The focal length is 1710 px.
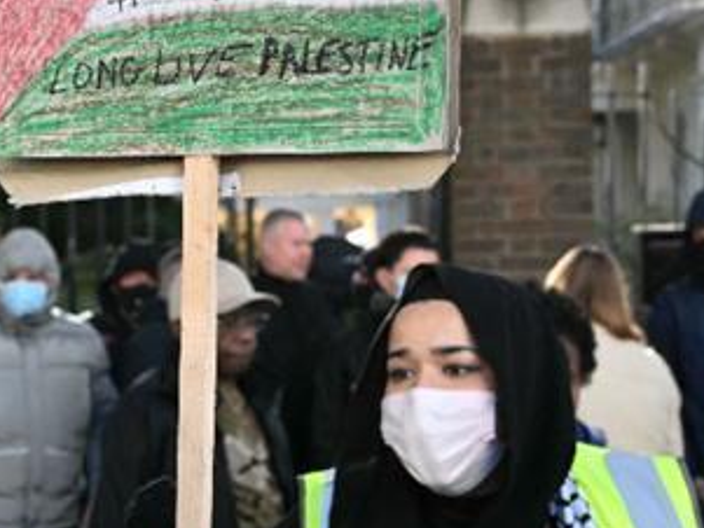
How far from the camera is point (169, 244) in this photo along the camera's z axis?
7.04 meters

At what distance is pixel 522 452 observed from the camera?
8.89ft

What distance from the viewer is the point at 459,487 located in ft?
9.01

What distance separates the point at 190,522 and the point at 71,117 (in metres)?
0.73

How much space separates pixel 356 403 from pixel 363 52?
60 cm

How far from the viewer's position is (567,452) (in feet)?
8.95

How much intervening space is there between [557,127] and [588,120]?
15 centimetres

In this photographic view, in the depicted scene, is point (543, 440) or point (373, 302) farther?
point (373, 302)

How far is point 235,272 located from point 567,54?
3100 mm

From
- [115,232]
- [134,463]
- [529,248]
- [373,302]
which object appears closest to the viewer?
[134,463]

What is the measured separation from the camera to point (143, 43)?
9.43ft

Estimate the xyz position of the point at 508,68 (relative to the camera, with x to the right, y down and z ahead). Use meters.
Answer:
(0.71, -0.90, 7.97)

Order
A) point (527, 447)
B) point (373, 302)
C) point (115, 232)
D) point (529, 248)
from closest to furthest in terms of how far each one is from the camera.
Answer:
point (527, 447)
point (373, 302)
point (529, 248)
point (115, 232)

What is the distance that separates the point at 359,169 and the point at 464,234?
5.06 m

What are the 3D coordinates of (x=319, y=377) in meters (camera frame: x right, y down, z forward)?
(-0.12, 0.40, 6.05)

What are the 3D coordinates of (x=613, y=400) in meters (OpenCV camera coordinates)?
(0.84, 0.44, 5.66)

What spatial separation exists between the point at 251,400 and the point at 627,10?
2782 centimetres

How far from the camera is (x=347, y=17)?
281 cm

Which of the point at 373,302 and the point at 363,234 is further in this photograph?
the point at 363,234

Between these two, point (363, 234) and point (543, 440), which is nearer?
point (543, 440)

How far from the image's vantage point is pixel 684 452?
6.29 m

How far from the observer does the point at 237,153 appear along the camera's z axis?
2832 mm

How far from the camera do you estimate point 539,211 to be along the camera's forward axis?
26.0ft
